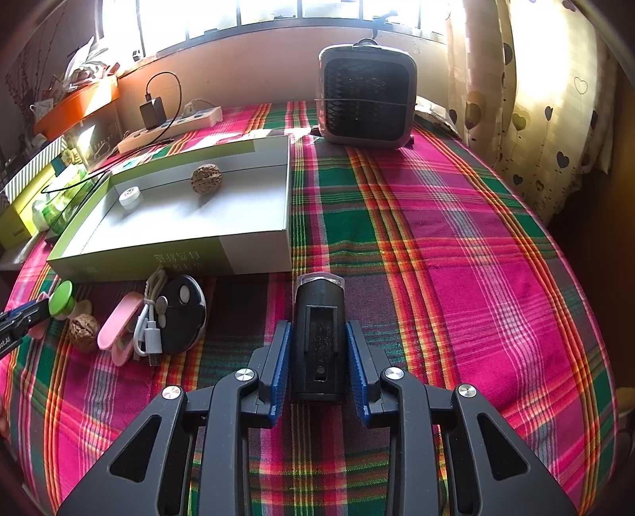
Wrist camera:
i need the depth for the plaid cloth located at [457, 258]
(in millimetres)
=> 162 millimetres.
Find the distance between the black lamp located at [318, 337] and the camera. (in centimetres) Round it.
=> 11 centimetres.
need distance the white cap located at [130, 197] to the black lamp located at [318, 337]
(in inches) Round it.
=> 10 inches.
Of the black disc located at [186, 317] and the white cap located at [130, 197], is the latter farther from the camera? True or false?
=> True.
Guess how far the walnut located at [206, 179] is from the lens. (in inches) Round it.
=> 8 inches.
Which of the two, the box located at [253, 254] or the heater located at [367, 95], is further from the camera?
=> The heater.
